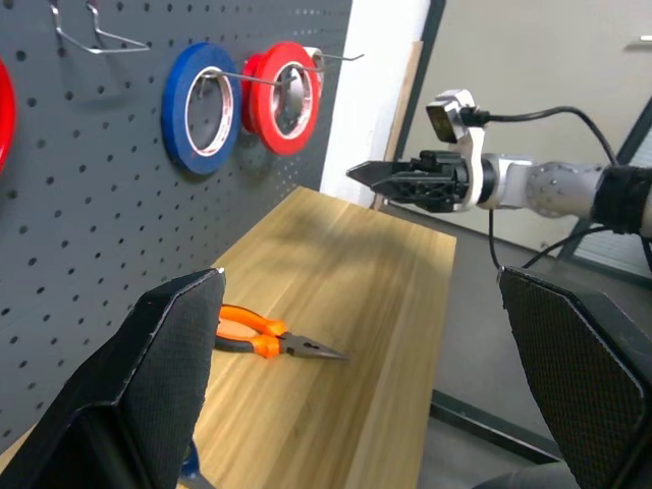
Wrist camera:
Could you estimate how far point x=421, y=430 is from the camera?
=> Estimated at 338 mm.
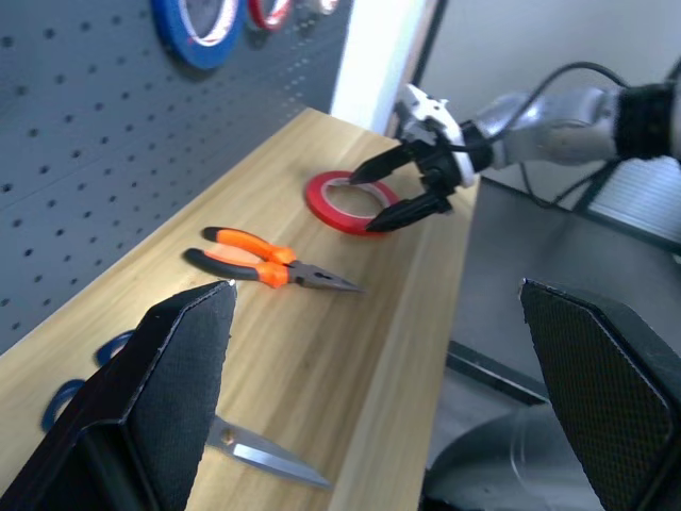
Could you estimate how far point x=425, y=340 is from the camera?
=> Estimated at 348 mm.
